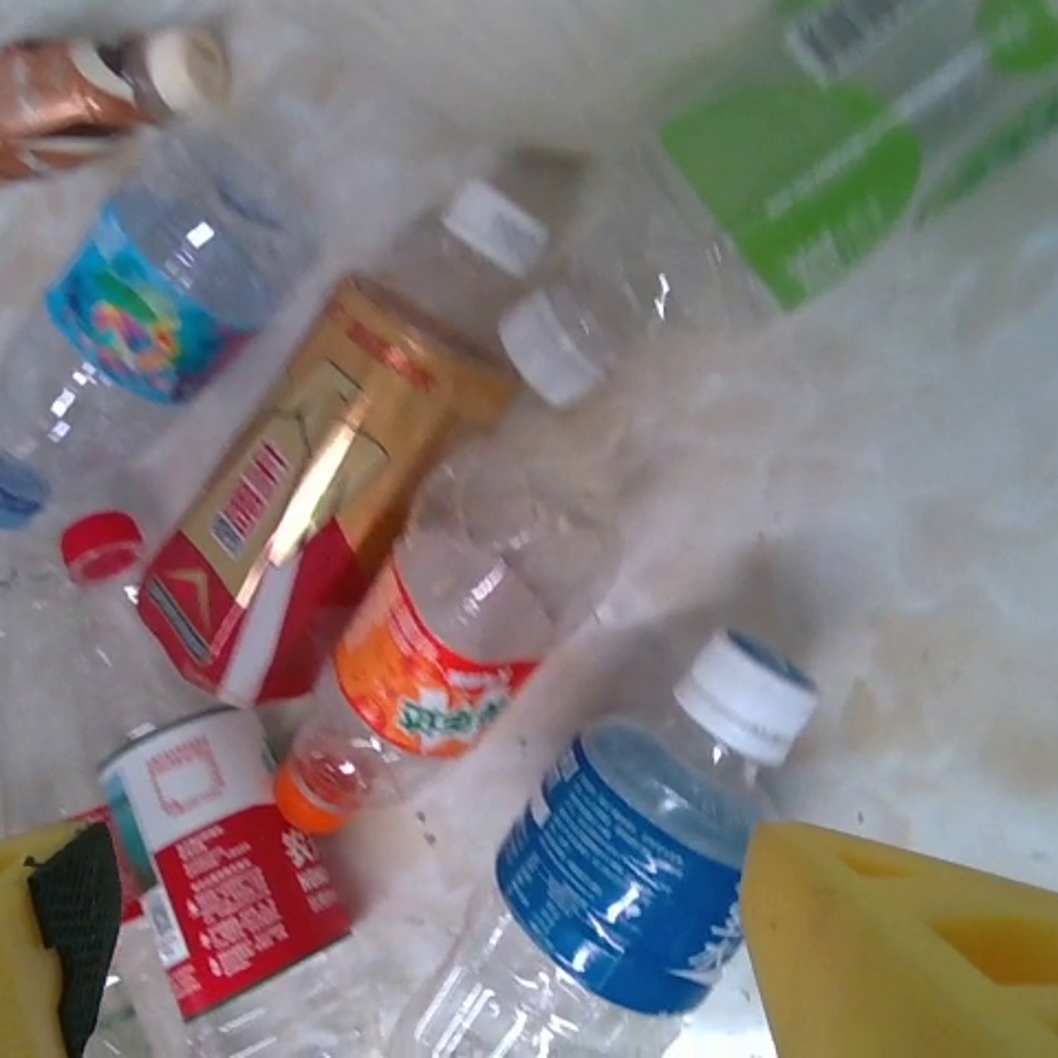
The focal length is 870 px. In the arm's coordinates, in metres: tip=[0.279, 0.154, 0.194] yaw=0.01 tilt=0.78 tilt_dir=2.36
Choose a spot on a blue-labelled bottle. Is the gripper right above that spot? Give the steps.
Blue-labelled bottle: pixel (602, 931)
Where the gripper would land: (750, 718)
Gap right in the picture: about -0.031 m
Gap up in the picture: about -0.051 m
Picture right, in the arm's axes = (cos(yaw), sin(yaw)) = (cos(0.01), sin(0.01)) = (1.000, 0.010)
Picture up, in the arm's axes = (-sin(yaw), cos(yaw)) = (-0.010, 1.000)
Move = gap right * picture right + gap up * picture up = -0.031 * (1.000, 0.010) + (-0.051) * (-0.010, 1.000) = (-0.030, -0.051) m
Target = tip + move = (0.279, 0.154) + (-0.030, -0.051) = (0.249, 0.103) m
Distance to move = sqrt((-0.030)^2 + (-0.051)^2) = 0.059 m
Lined up (within 0.02 m)? 0.059 >= 0.02, so no
